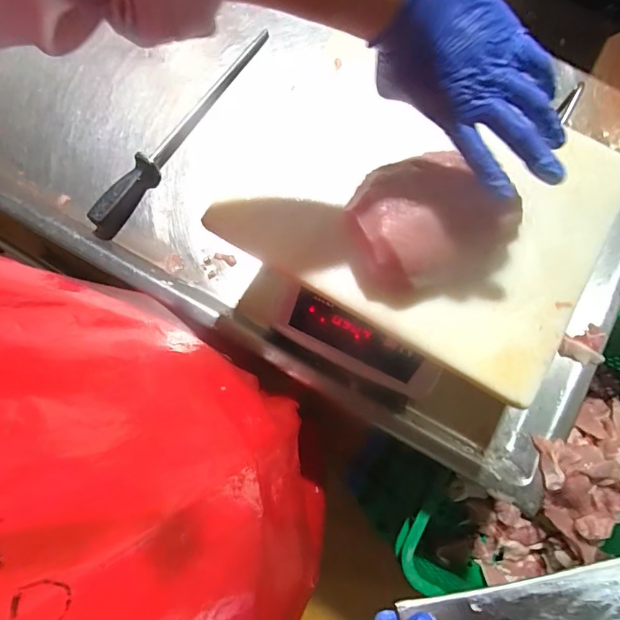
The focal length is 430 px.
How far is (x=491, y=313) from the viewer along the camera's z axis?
41.7 cm

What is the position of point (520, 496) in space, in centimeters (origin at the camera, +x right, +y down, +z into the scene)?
(25.9, 22.9, 53.3)

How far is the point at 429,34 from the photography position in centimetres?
29.1

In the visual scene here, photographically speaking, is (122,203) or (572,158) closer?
(572,158)

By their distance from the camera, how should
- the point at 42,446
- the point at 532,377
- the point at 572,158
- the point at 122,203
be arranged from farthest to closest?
the point at 122,203 → the point at 572,158 → the point at 532,377 → the point at 42,446

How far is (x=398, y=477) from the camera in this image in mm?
807

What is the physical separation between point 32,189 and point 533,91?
0.67 m

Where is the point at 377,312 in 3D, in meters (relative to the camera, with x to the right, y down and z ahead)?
(0.065, 0.002, 0.420)

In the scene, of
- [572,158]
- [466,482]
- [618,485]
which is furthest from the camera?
[466,482]

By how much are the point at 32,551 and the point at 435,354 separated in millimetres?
344

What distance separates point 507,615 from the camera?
0.959ft

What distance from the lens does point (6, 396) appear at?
0.570ft

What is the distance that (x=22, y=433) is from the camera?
0.559 ft

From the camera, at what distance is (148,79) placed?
0.70 meters

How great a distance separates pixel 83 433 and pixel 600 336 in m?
0.61

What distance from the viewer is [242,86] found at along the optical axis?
70.7 cm

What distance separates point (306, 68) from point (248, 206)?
0.40m

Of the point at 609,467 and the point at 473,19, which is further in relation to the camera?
the point at 609,467

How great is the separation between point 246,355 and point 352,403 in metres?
0.15

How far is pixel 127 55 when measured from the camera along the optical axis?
0.71 metres

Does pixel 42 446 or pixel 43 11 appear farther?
pixel 43 11

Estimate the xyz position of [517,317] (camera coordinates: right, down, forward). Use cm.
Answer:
(20.0, 0.7, 41.8)

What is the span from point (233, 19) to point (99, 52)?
230 mm
